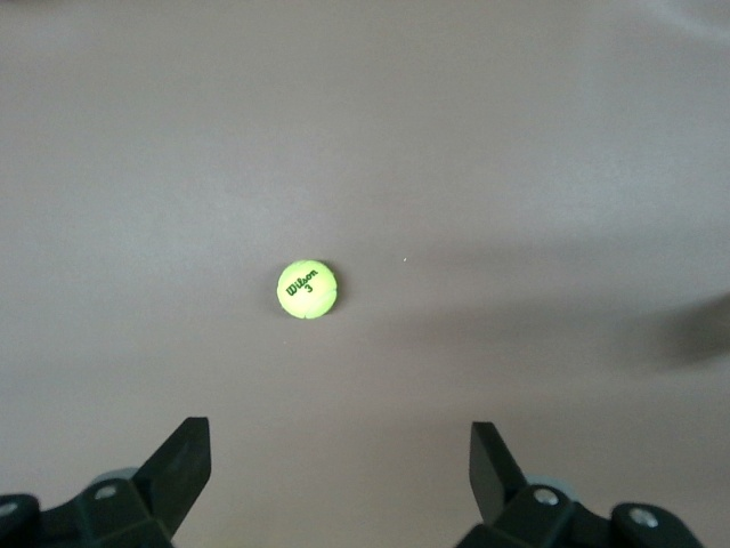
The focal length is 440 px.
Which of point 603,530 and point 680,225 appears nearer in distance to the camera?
point 603,530

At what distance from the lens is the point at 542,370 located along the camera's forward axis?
22.20 inches

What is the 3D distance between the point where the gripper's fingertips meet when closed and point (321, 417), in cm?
42.1

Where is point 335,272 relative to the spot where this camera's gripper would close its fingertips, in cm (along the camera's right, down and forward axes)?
(-3.0, -7.0, 38.6)

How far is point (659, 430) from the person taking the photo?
1.879 ft

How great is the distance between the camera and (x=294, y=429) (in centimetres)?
56.7

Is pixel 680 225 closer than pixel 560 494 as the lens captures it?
No

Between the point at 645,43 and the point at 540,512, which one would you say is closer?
the point at 540,512

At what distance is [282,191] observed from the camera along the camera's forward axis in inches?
21.29

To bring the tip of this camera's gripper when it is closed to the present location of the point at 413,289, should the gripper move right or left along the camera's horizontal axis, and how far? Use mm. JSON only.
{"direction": "right", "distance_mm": 66}

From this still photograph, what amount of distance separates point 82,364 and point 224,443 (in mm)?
205

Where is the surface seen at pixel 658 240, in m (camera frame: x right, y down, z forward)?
(0.365, -0.049, 0.551)

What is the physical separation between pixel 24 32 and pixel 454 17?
20.13 inches

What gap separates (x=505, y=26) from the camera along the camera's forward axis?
1.728ft

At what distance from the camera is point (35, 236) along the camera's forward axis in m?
0.543

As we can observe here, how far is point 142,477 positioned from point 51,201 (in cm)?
55.6

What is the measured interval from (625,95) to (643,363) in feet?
1.105

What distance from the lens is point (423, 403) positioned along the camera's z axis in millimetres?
566

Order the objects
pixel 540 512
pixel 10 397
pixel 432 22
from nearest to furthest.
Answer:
pixel 540 512
pixel 432 22
pixel 10 397

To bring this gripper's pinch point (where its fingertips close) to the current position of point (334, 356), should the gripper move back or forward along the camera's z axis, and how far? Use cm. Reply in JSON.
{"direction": "forward", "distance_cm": 39.5}

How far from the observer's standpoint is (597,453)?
22.59 inches

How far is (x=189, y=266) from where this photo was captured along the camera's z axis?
0.548m

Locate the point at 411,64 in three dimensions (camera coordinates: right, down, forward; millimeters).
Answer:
(51, -258, 529)

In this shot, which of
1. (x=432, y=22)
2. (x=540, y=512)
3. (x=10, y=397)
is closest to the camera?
(x=540, y=512)

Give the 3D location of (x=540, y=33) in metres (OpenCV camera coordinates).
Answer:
(0.206, -0.295, 0.528)

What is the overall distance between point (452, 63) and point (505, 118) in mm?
92

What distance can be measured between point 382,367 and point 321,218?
0.201m
